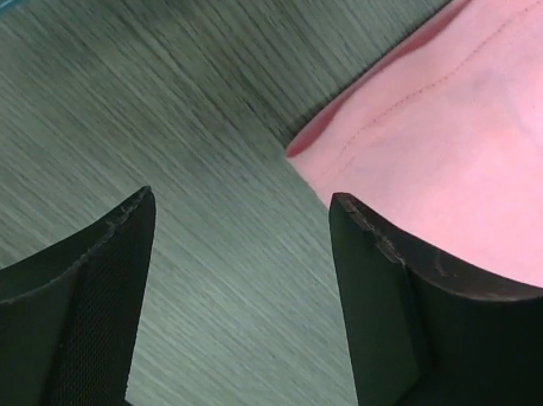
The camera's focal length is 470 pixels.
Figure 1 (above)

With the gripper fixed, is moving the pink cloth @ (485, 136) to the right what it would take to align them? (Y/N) N
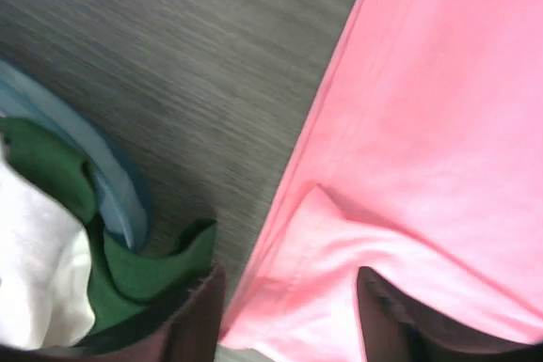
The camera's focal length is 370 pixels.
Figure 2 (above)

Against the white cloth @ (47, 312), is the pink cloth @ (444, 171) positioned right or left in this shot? right
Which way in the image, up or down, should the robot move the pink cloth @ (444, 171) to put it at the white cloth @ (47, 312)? down
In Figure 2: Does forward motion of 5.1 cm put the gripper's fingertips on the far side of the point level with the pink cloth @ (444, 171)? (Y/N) N
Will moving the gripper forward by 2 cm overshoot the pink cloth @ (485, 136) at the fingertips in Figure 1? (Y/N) N
